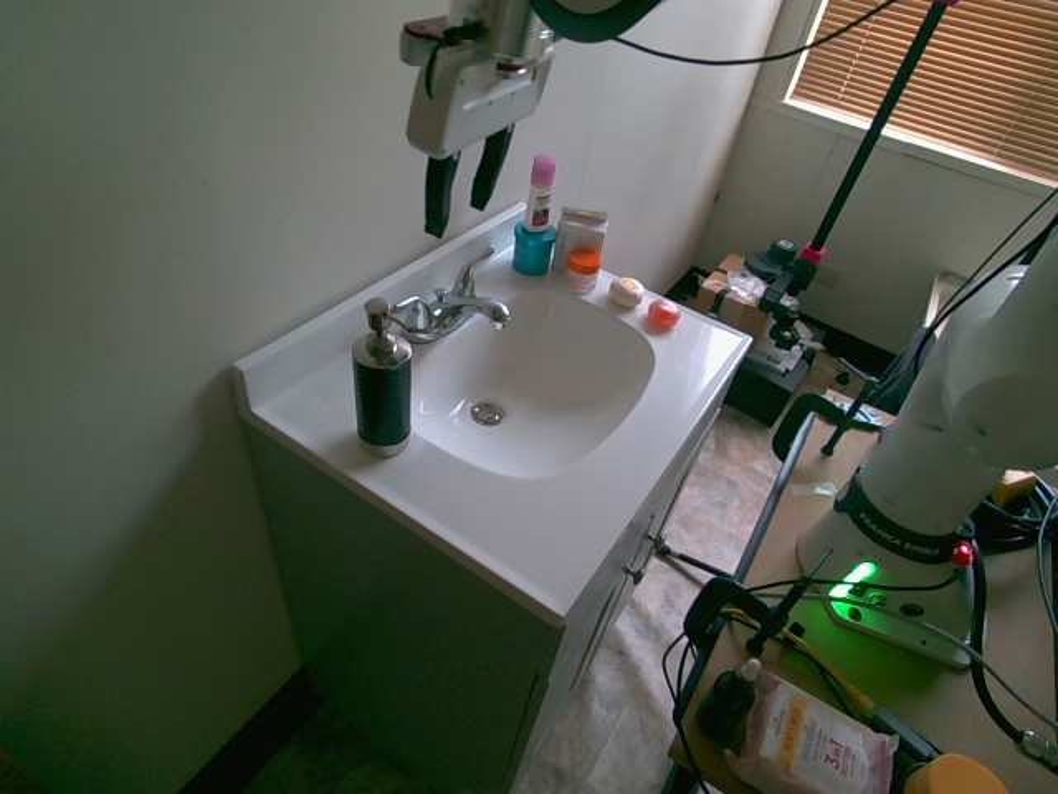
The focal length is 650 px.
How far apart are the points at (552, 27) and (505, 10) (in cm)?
8.9
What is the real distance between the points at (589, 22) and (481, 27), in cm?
13.3
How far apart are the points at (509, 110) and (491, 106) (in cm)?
4.2
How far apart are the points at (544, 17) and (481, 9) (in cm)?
9.7
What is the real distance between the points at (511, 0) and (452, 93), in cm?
8.5
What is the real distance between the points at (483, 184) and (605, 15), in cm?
28.8
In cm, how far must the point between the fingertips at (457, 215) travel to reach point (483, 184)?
4.7
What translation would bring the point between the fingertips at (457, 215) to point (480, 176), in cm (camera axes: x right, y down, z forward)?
2.3, -4.4, 0.9
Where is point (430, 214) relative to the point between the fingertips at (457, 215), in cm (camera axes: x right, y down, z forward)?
-2.0, 1.2, -4.8
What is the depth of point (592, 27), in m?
0.432
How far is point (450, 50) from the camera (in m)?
0.509
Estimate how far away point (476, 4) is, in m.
0.514
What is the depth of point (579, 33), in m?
0.441
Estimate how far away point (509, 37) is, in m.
0.528
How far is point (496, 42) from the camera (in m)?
0.529
